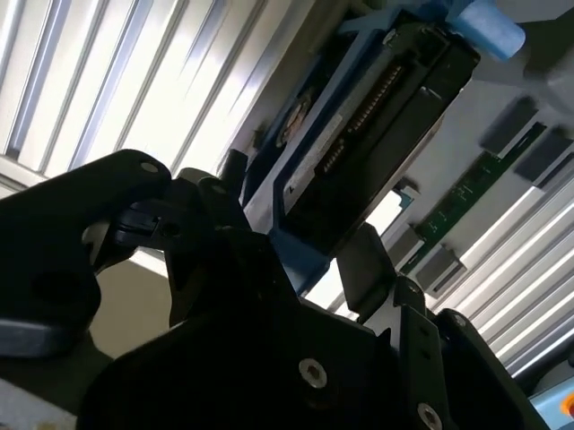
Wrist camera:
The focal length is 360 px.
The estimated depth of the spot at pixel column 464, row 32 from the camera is 79 millimetres.
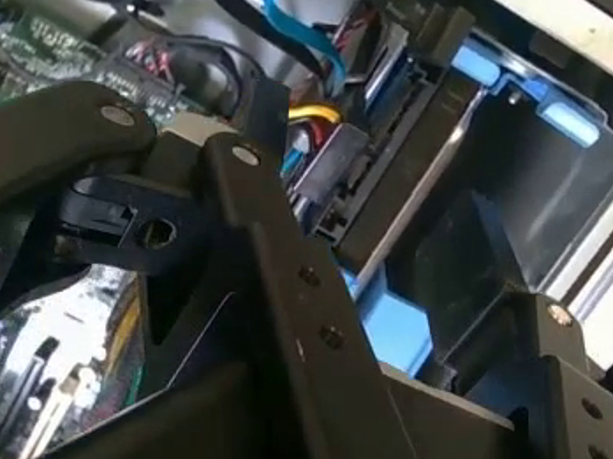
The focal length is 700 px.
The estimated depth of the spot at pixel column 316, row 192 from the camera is 196 millimetres.
